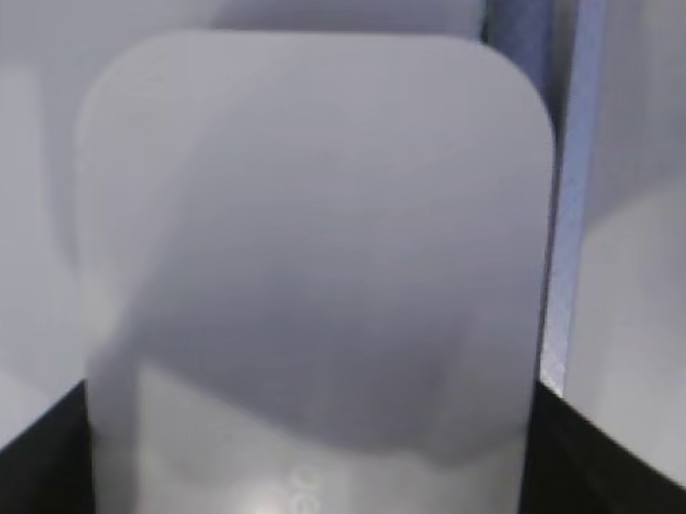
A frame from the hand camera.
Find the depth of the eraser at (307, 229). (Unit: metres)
0.092 m
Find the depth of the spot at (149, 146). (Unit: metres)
0.089 m
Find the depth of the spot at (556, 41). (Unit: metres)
0.120 m
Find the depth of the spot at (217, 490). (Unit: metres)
0.099 m
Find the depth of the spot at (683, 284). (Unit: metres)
0.139 m
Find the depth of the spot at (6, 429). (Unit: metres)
0.142 m
